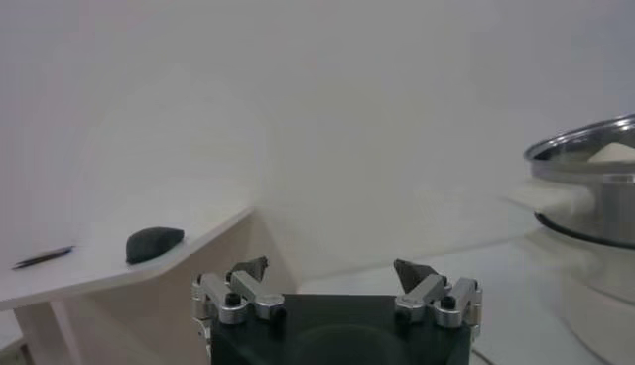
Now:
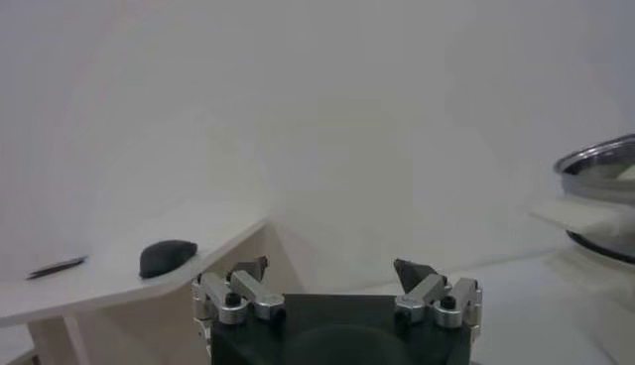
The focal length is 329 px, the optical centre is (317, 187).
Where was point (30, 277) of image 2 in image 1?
[17, 266]
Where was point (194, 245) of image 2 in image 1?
[181, 231]
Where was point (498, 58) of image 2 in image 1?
[479, 47]
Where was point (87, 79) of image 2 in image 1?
[70, 66]
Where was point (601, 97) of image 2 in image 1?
[577, 87]
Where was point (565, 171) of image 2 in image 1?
[535, 157]
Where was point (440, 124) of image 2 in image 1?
[422, 112]
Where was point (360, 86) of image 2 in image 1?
[345, 75]
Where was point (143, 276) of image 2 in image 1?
[129, 262]
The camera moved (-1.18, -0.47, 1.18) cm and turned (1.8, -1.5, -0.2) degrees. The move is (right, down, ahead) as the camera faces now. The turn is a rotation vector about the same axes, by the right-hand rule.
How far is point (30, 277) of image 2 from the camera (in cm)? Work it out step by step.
Same point in image 1: (17, 266)
Lens distortion: small
Corrected for the turn = (17, 266) rotated by (-1.8, 1.5, 0.2) degrees = (30, 274)
Shift in y = 274 - 277 = -3 px, too small to triangulate
Depth ≈ 83.3 cm
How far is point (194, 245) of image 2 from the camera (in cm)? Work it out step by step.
Same point in image 1: (181, 231)
Lens distortion: small
Corrected for the turn = (181, 231) rotated by (-1.8, 1.5, 0.2) degrees = (190, 241)
Shift in x = 190 - 194 = -4 px, too small to triangulate
Depth ≈ 53.1 cm
